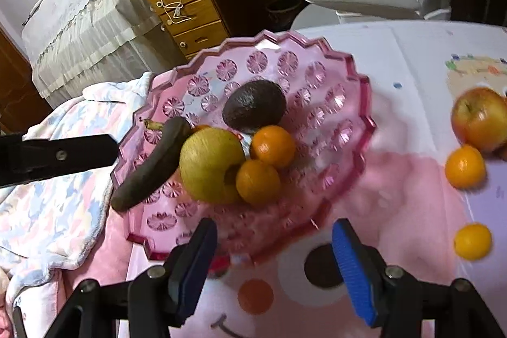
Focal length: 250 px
the depth at the dark avocado? Measure in centimeters.
Answer: approx. 24.4 centimeters
To grasp the yellow-green pear, what opening width is needed? Measure in centimeters.
Answer: approx. 5.3 centimeters
farther from camera: the apple or the worktop?
Answer: the worktop
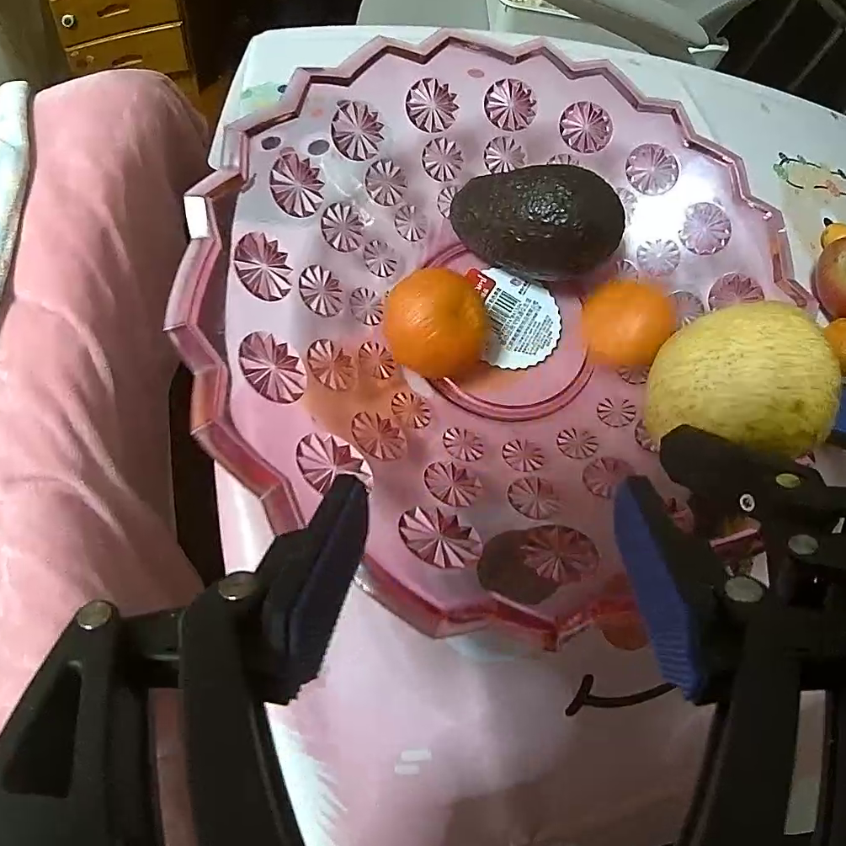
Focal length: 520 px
the depth at the dark avocado? Measure in centimeters.
Answer: approx. 22.0 centimeters
farther from camera: the pink blanket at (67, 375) or the yellow speckled pear?
Answer: the pink blanket
